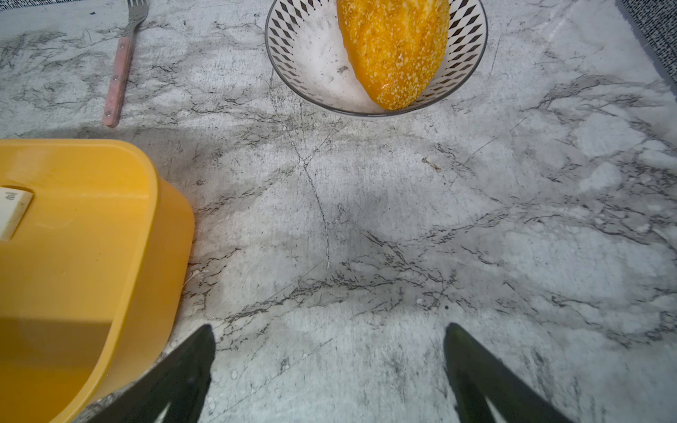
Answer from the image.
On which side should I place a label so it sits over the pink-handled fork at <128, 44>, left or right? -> Left
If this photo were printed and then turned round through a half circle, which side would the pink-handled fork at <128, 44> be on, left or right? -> Right
